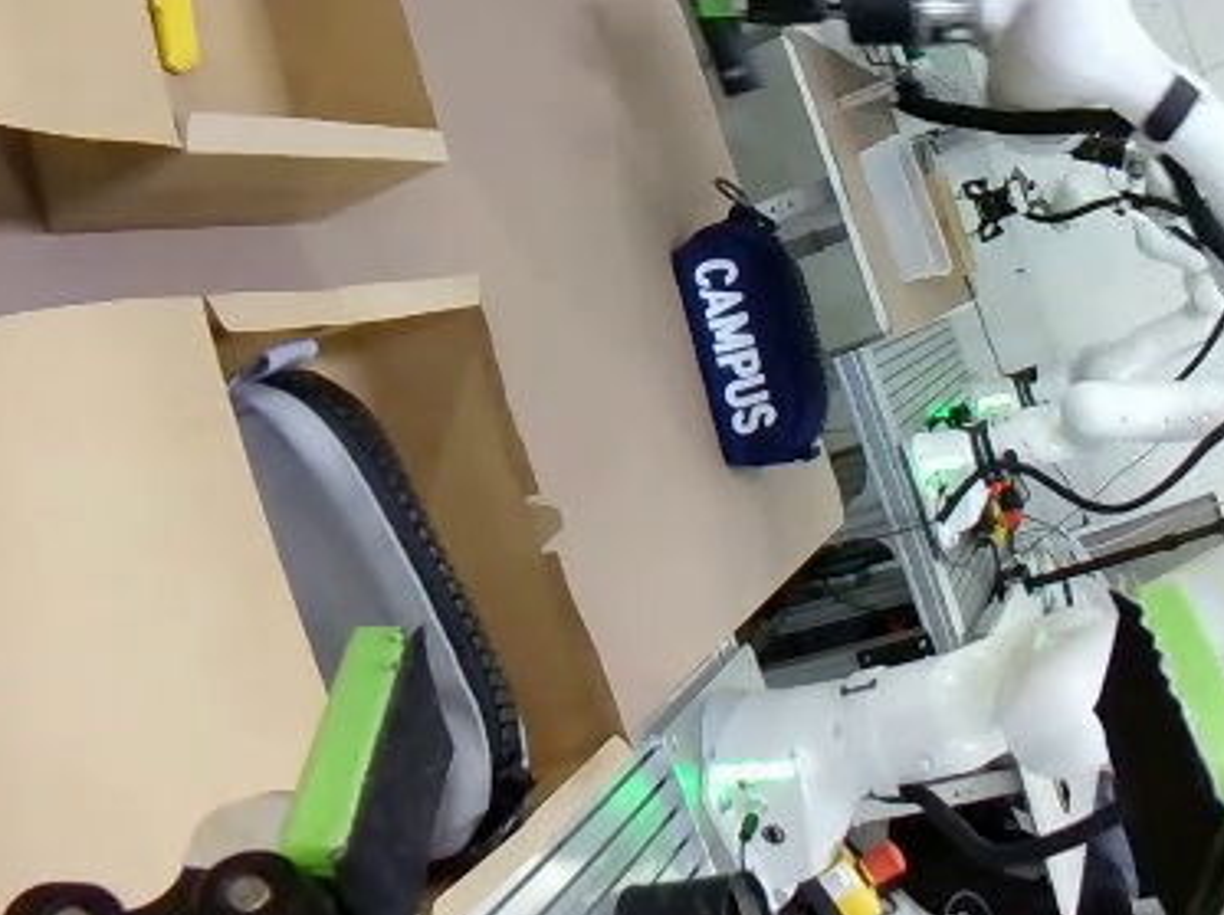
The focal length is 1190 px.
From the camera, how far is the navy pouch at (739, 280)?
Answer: 102.1 centimeters
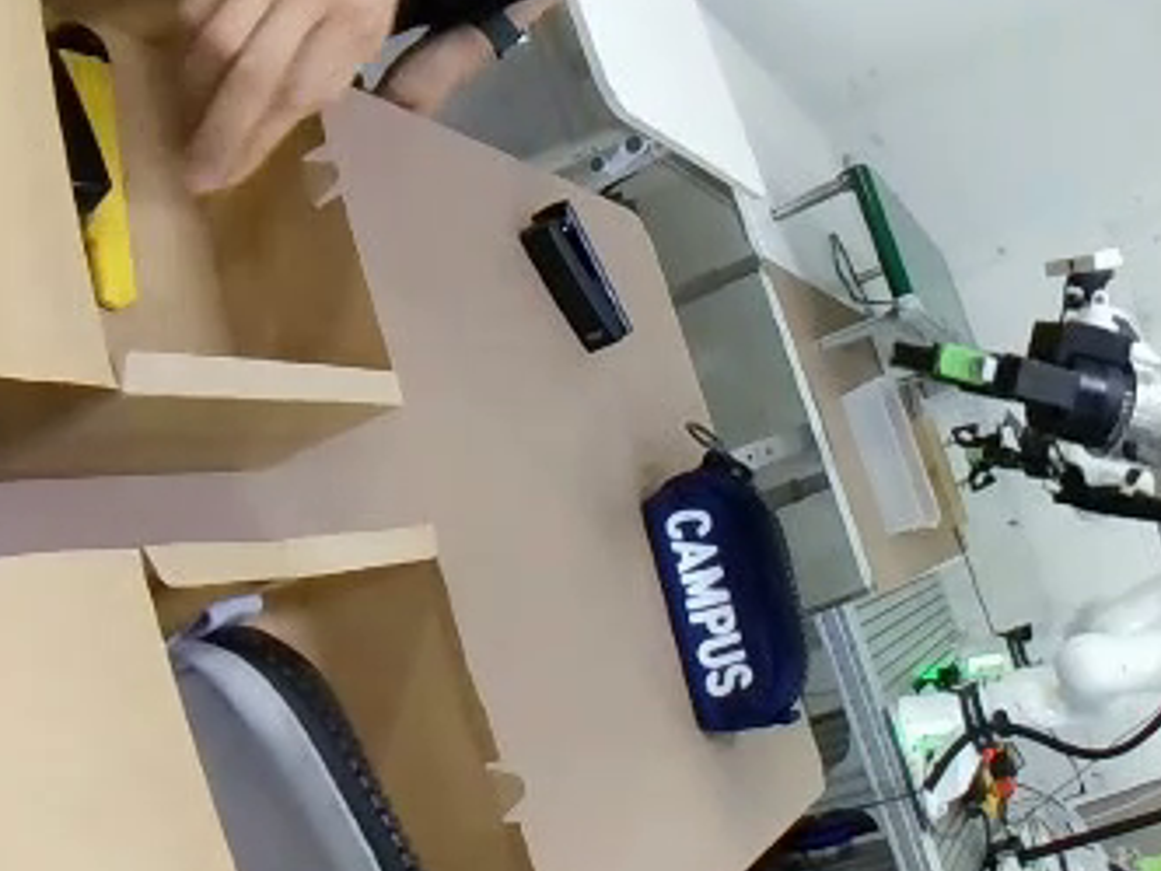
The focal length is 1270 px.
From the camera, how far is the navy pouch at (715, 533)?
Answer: 102.2 centimeters
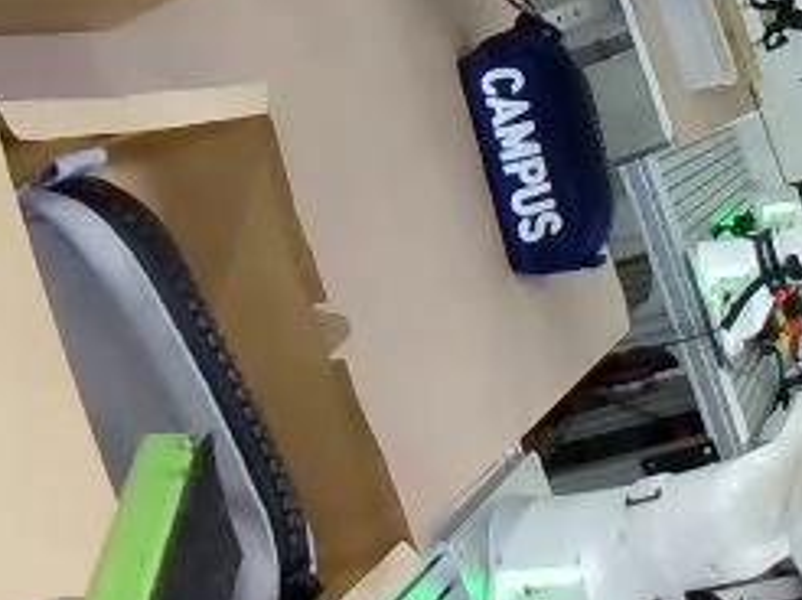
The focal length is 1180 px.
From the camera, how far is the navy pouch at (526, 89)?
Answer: 102.0 centimeters
